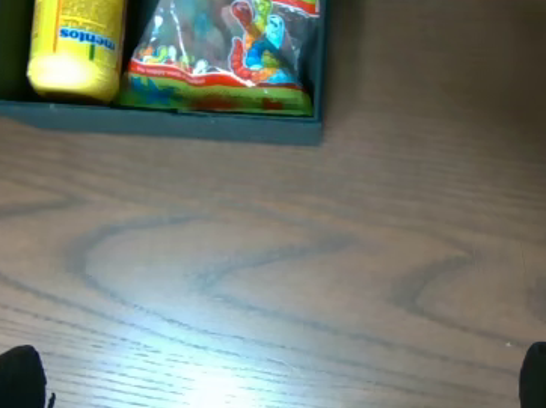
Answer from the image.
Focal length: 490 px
Input: Tell me the horizontal and vertical moves to align the end effector with the Haribo packet at <216, 57>.
Output: left 1.5 inches, then up 1.0 inches
Input: find the forward offset of the Haribo packet at <216, 57> from the fingertips along the gripper's axis
Output: 9.9 inches
